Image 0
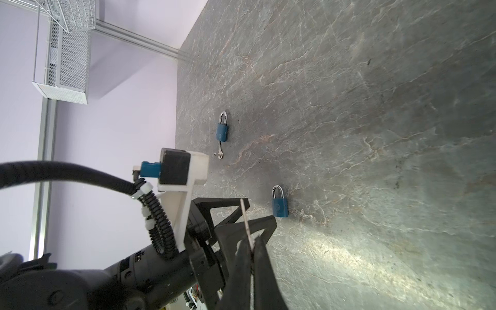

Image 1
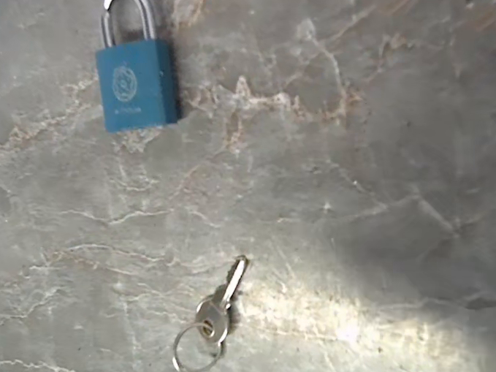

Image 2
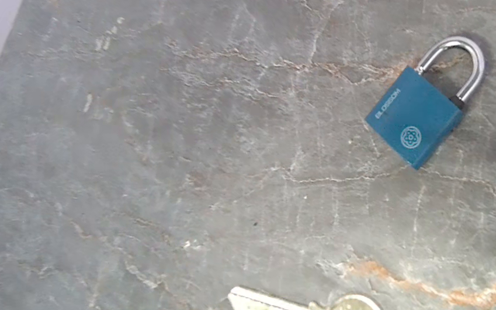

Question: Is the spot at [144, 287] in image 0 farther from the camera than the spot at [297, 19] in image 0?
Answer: no

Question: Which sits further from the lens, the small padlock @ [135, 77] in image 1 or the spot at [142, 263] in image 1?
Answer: the spot at [142, 263] in image 1

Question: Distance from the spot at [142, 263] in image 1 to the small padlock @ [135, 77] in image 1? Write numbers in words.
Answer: six centimetres

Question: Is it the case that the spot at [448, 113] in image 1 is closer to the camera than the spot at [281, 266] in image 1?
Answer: yes

